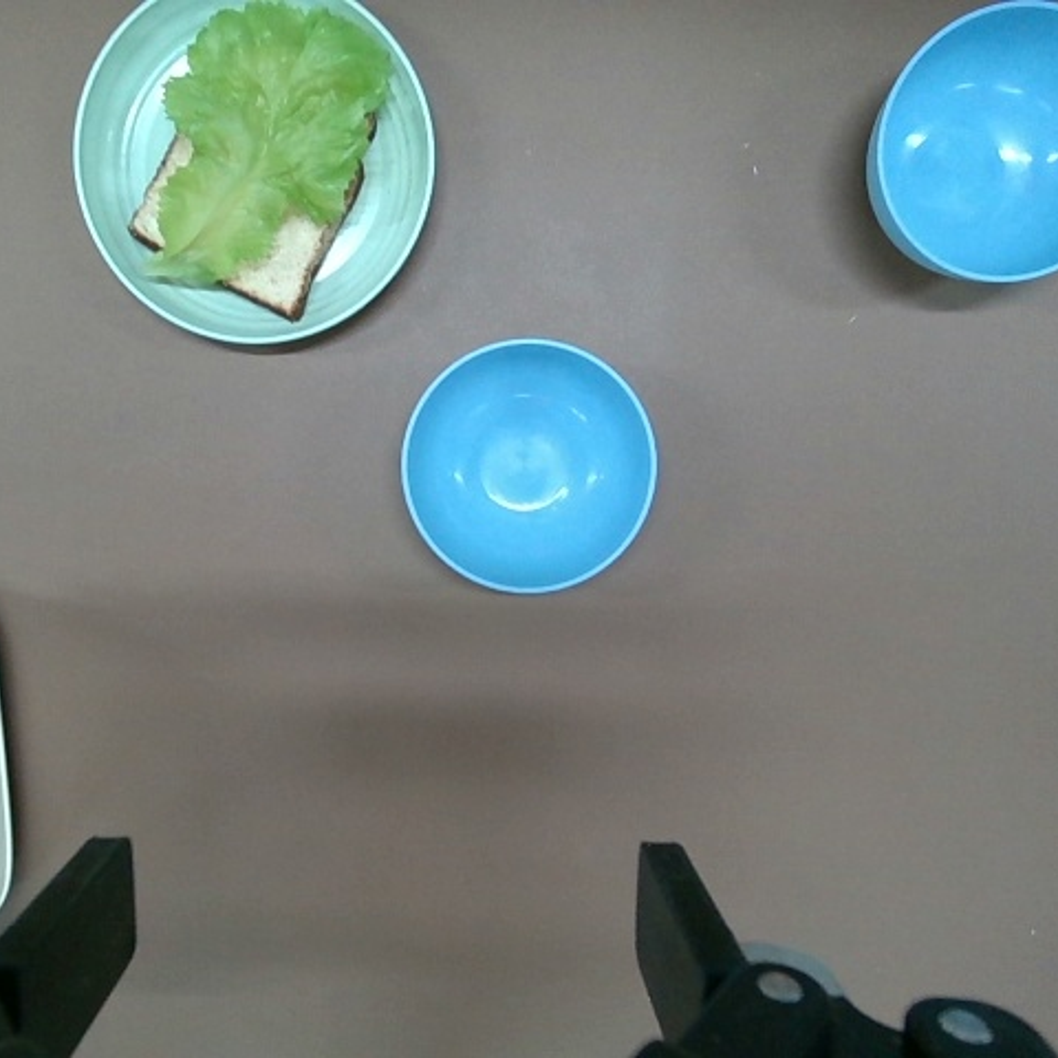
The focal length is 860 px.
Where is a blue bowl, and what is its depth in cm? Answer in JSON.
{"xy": [527, 446], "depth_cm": 49.6}
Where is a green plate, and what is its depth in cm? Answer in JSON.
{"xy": [120, 126], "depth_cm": 47.7}
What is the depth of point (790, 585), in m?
0.510
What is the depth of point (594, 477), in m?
0.489
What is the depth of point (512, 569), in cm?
48.3
